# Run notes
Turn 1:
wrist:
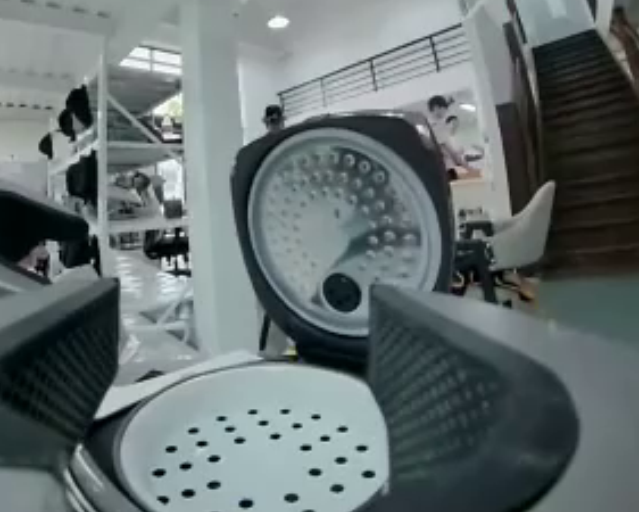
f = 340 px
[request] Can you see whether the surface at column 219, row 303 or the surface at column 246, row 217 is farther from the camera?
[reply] The surface at column 219, row 303, I'd say.
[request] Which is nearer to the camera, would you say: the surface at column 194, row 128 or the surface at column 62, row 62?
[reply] The surface at column 194, row 128 is closer to the camera.
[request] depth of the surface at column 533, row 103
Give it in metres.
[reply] Around 3.7 m.
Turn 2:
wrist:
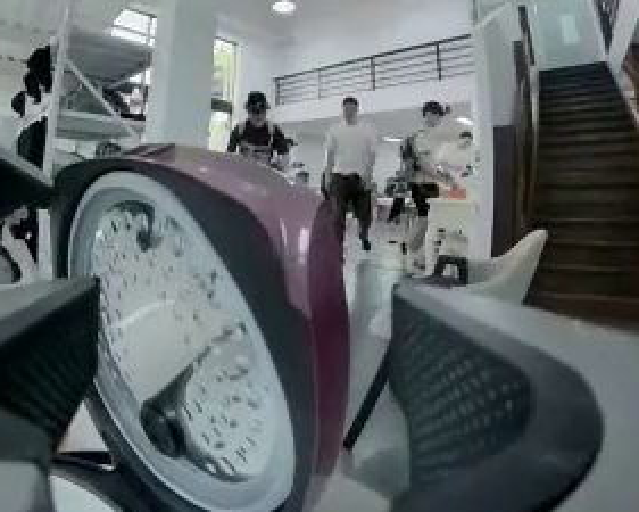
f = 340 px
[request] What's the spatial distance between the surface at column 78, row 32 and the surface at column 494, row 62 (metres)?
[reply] approx 2.9 m
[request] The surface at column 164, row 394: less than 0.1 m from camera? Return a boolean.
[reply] False
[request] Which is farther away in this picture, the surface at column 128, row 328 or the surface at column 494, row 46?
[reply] the surface at column 494, row 46
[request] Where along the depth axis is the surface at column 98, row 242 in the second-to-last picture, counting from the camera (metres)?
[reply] I'd estimate 1.4 m.
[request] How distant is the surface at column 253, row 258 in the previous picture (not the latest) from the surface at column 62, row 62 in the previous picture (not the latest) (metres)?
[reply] Somewhere around 4.4 m.
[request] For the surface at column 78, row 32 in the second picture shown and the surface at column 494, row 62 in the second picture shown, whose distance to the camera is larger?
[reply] That would be the surface at column 494, row 62 in the second picture shown.
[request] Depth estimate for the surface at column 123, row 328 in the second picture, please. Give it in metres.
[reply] Looks like 0.2 m.
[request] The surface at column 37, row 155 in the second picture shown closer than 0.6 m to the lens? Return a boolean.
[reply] False
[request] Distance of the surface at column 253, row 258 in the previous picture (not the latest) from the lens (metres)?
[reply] Approximately 0.5 m.
